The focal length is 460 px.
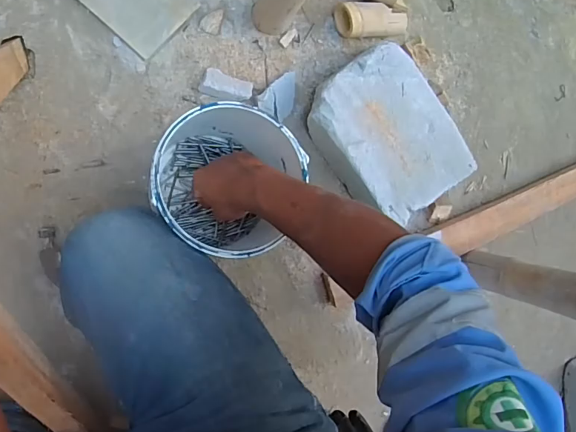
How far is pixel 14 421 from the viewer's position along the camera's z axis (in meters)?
0.483

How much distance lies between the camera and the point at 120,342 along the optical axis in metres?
0.438

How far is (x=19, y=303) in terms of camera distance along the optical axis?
2.072 ft

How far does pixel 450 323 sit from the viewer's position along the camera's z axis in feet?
0.959

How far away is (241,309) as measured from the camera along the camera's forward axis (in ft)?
1.616

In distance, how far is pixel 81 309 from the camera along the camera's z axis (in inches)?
18.19

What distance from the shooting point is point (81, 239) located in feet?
1.526

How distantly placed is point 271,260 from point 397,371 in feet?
1.504

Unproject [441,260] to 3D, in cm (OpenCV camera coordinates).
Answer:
(12.0, 3.0, 33.7)

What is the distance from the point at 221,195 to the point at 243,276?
0.229 m

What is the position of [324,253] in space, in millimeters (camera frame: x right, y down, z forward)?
(35, 34, 432)

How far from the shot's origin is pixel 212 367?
0.431 metres

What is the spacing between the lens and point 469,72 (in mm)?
834

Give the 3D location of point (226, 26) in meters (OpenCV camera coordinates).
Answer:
(-0.081, -0.310, 0.698)
